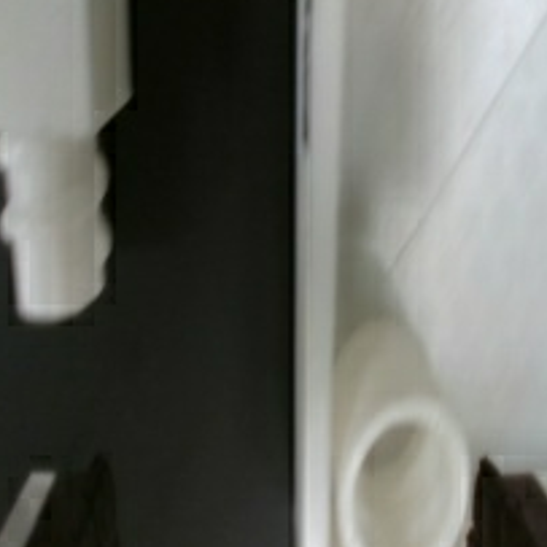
Work out how far point (12,60) is from the camera's viewpoint. Reply in plain English.
Looks like 3 inches.
I want the one farther from the camera, point (292,502) or point (389,17). Reply in plain English.
Point (292,502) sits farther back.
For this image, determine the depth of point (149,133). Reply in plain English.
Looks like 5 inches.
what is distance between point (292,502) and point (149,133)
Reply in plain English.
About 3 inches apart.
distance camera point (472,130)
Reply in plain English.
I'd estimate 5 inches.
I need the actual distance from point (12,60) to point (472,130), not the on-screen one. Reply in plain English.
Straight line: 5 inches.
